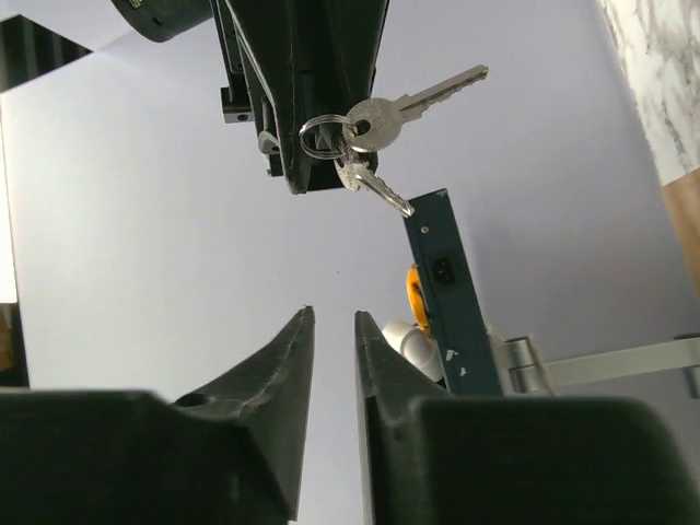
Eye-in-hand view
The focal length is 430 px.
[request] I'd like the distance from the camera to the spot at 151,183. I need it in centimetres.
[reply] I'd estimate 85 centimetres.
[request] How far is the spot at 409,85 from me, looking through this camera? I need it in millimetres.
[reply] Depth: 708 millimetres.
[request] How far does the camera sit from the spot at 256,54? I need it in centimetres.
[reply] The depth is 14 centimetres.
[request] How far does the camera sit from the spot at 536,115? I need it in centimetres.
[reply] Somewhere near 65 centimetres.
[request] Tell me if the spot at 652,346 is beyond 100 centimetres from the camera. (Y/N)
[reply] N
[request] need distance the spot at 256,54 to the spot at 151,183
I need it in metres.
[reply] Straight line: 0.80 metres.
